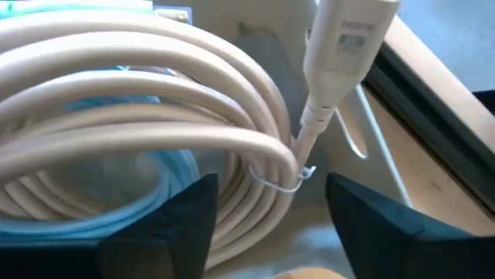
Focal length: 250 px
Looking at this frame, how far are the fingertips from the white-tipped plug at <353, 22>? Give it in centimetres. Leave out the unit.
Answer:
7
